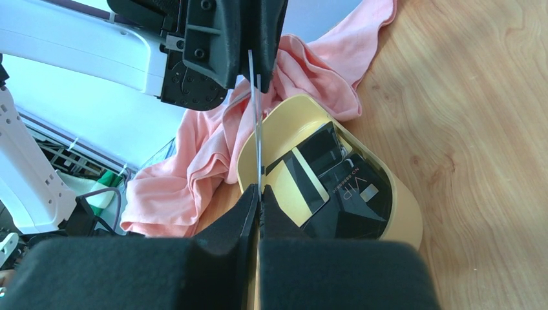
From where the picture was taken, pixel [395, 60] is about 26.0cm away.
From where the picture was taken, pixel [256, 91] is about 14.1cm away.
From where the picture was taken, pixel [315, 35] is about 44.6cm away.
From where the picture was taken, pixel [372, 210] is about 16.8cm away.
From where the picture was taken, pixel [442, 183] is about 16.8cm away.
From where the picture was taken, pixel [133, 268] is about 3.1cm away.
